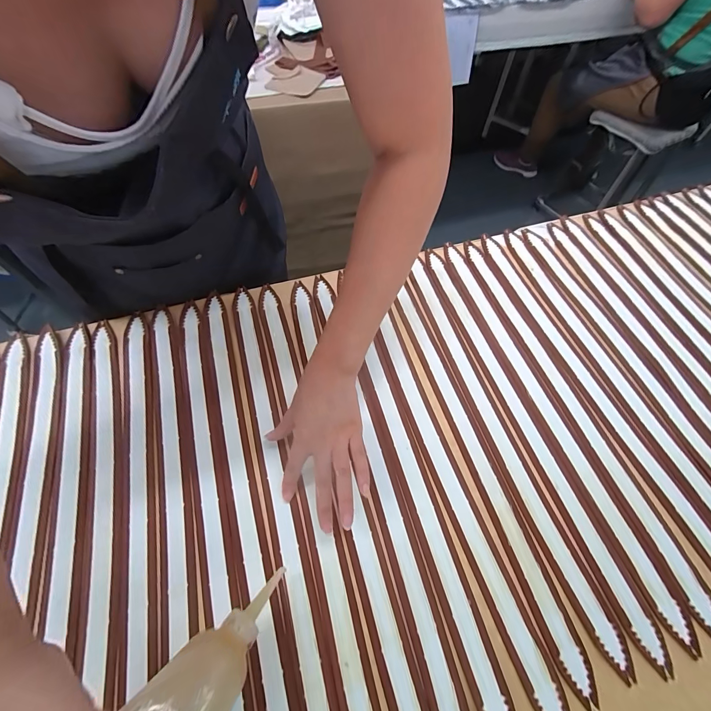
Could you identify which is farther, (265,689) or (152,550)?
(152,550)

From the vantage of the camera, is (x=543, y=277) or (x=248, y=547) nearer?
(x=248, y=547)

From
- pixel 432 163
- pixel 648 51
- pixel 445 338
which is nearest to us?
pixel 432 163

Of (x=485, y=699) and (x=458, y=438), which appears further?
(x=458, y=438)

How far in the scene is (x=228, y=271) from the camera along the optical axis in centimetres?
53.4

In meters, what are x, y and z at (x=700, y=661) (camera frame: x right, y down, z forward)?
(0.333, 0.296, 0.329)

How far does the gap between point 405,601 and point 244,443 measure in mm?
249

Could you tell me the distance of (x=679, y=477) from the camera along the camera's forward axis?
1.333ft

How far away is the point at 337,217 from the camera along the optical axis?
1.158 metres

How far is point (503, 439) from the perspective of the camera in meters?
0.432

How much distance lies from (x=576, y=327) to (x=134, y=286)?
25.04 inches

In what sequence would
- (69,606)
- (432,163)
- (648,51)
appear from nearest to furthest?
(432,163) → (69,606) → (648,51)

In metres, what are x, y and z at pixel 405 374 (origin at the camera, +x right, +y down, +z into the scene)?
(0.069, 0.026, 0.474)

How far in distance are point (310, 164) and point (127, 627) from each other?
118.4 centimetres

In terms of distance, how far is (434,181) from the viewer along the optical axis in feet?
1.032

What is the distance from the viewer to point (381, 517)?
38.9 centimetres

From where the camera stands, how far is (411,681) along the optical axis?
320 mm

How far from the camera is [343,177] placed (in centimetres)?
114.2

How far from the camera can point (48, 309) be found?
1315mm

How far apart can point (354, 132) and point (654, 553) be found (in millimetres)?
1251

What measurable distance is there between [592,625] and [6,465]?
0.661 meters

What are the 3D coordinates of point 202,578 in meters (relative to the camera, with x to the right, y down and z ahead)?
(-0.159, 0.233, 0.355)

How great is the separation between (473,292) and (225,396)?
1.313ft
